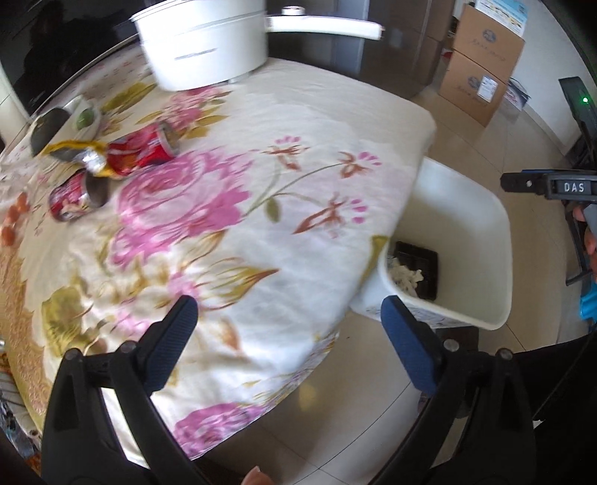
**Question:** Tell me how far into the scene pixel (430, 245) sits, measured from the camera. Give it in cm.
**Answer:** It's about 43 cm away.

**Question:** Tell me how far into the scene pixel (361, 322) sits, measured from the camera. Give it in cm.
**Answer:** It's about 44 cm away.

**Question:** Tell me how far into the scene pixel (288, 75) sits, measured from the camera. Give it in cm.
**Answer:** It's about 32 cm away.

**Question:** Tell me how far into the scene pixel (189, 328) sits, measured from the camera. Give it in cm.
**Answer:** It's about 10 cm away.

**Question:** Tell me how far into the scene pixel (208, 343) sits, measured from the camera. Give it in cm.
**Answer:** It's about 15 cm away.

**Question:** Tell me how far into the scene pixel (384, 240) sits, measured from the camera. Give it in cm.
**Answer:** It's about 18 cm away.

